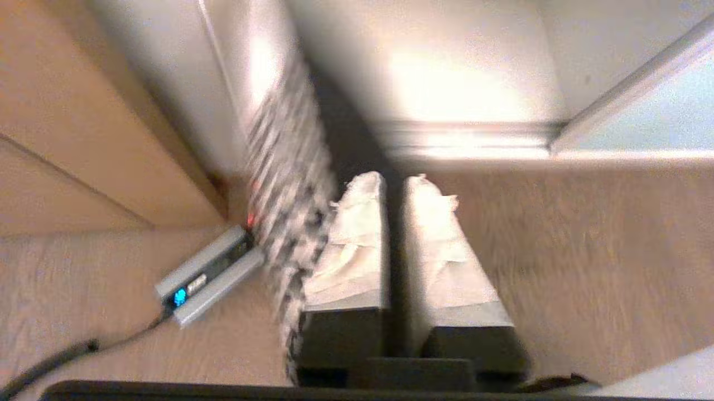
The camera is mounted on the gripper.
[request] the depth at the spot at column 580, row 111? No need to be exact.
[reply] 94 centimetres
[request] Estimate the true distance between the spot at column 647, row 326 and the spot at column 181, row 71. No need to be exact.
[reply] 118 centimetres
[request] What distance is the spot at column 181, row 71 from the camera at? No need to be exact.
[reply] 49 centimetres
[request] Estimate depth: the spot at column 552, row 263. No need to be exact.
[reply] 93 centimetres
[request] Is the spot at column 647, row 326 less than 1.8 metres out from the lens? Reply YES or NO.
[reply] YES
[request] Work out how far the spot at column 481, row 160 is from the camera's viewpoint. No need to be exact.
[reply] 93 centimetres
